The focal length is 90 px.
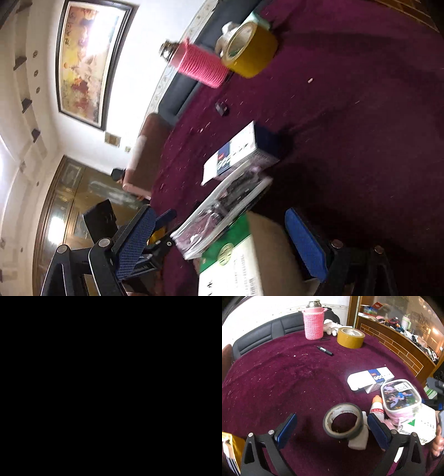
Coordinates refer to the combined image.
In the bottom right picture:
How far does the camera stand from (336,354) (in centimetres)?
25.0

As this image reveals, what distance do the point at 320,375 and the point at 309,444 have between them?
147 millimetres

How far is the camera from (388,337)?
64.4cm

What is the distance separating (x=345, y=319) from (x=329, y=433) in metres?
1.825

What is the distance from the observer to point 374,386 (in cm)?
15.4

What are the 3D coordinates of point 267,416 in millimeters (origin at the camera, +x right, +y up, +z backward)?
(-129, -54, -126)

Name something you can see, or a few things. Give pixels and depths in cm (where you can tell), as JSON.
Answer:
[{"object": "black sofa", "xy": [263, 332]}, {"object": "black tape roll", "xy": [342, 422], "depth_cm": 13.6}, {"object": "carton", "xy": [371, 380], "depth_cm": 15.1}, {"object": "picture-lidded box", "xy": [401, 395], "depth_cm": 11.6}]

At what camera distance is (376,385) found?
15.5 cm

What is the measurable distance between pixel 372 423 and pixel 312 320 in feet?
1.159

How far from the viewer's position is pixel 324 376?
0.193 m

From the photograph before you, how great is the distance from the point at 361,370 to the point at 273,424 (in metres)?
0.241

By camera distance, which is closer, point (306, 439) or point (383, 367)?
point (306, 439)

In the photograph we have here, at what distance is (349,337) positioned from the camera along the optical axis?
255mm

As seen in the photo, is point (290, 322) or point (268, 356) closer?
point (268, 356)

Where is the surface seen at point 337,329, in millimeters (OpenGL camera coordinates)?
(22, 278, -322)

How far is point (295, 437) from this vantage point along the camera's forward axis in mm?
114

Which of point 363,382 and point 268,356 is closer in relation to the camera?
point 363,382

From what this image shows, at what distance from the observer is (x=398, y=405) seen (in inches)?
4.20
